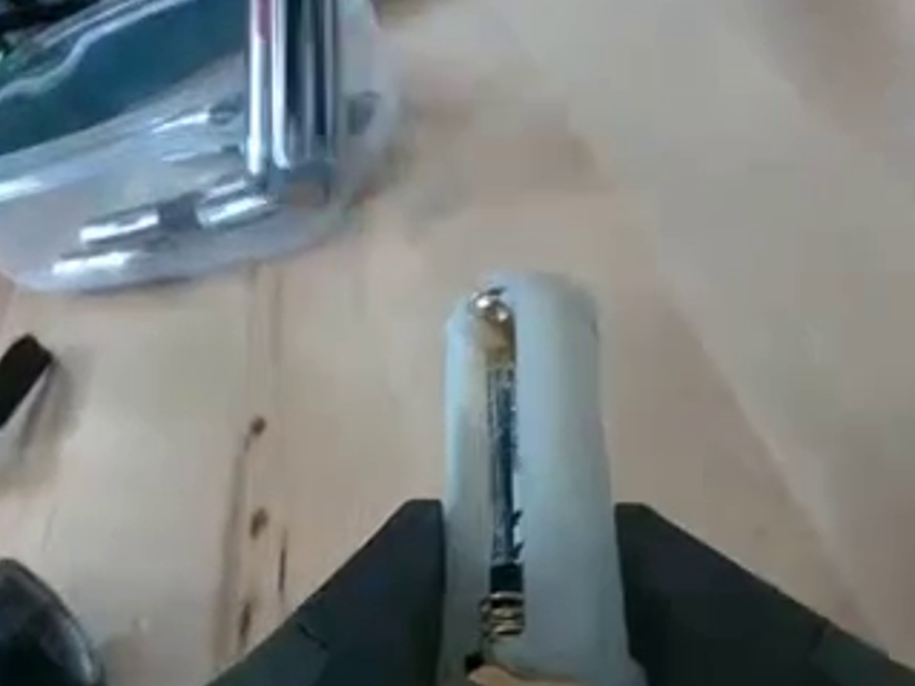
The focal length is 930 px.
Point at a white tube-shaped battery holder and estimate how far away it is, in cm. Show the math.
Pixel: (529, 475)
Endpoints: (443, 515), (613, 491)
Size in the image = √((613 − 443)² + (515 − 491)²) = 172 px
Actual size ≈ 1.8 cm
Distance from the camera = focal length × actual size ÷ size in the image = 930 × 1.8 ÷ 172 = 9.7 cm
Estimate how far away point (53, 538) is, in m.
0.197
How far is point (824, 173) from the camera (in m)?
0.162
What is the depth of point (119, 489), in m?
0.198
